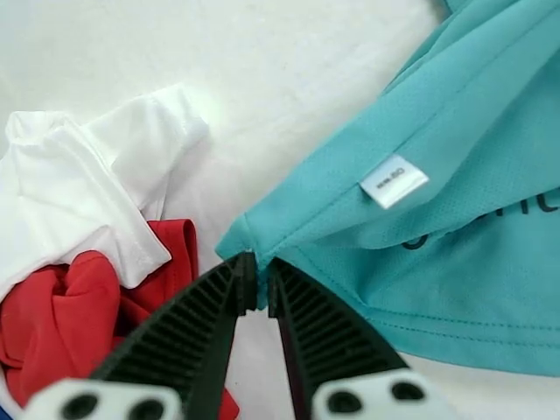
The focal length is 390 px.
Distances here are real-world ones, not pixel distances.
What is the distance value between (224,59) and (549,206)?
16.8 cm

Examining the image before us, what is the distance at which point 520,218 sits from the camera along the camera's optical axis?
154mm

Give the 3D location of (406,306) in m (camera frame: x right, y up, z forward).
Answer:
(0.054, -0.041, 0.170)

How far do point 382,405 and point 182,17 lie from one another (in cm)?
22.3

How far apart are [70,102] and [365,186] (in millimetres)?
221

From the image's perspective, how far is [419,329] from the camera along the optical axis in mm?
167

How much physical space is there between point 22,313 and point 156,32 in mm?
166

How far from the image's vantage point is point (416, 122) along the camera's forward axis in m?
0.130

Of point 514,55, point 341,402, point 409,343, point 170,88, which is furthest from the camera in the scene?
point 170,88

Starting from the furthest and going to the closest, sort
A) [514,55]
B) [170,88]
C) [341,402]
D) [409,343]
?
[170,88], [409,343], [514,55], [341,402]

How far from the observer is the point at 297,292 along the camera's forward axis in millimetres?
111

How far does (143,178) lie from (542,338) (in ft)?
0.657

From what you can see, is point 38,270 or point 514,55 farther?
point 38,270

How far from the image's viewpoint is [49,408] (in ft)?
0.225

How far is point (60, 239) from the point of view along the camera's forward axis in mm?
204

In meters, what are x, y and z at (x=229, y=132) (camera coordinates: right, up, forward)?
(-0.028, 0.043, 0.217)

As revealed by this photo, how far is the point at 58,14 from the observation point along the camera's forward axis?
262 mm

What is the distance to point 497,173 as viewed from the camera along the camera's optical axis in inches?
5.76

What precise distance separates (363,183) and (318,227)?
0.021m

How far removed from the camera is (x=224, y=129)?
0.218m

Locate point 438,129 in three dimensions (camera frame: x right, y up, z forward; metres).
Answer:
(0.053, 0.027, 0.131)

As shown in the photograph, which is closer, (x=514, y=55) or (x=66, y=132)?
(x=514, y=55)
